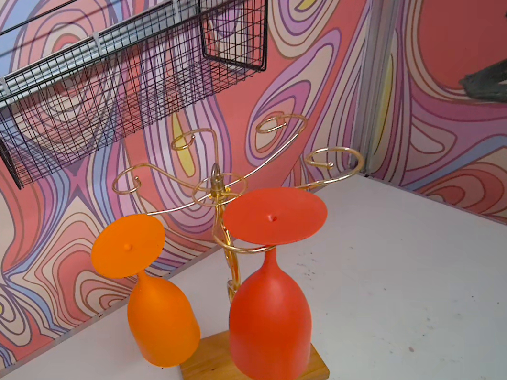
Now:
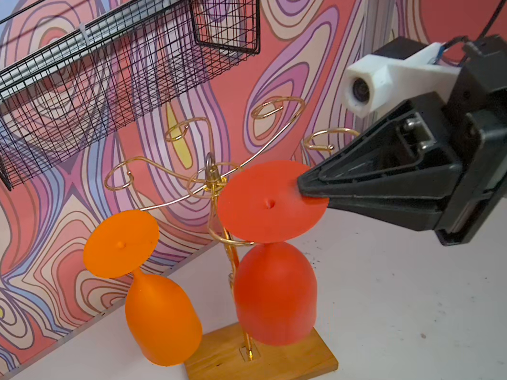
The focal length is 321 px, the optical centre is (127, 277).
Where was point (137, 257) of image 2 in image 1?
[143, 260]
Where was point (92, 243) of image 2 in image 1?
[100, 243]
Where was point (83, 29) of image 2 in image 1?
[96, 37]
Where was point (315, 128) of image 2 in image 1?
[314, 145]
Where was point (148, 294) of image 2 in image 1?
[151, 296]
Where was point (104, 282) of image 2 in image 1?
[104, 283]
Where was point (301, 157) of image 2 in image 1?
[300, 172]
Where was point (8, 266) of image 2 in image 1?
[10, 263]
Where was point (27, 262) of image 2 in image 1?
[28, 260]
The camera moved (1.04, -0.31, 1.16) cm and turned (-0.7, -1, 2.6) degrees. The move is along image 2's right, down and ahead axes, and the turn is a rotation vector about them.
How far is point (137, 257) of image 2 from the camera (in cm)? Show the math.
In image 1: (143, 260)
Lens distortion: small
Corrected for the turn = (143, 260) rotated by (0.7, 1, -2.6) degrees = (148, 255)
Parallax in x = 148 - 137 = 11 px
Pixels from centre = 148 - 127 = 21 px
Depth = (focal length * move right - pixels from centre * move ahead) / parallax = (321 * 1.04 - 21 * 1.16) / 11 = (333.84 - 24.36) / 11 = 309.48 / 11 = 28.1 cm
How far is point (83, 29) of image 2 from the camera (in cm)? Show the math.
In image 1: (96, 37)
Lens distortion: small, but non-square pixels can throw off triangulation
Depth: about 44.6 cm
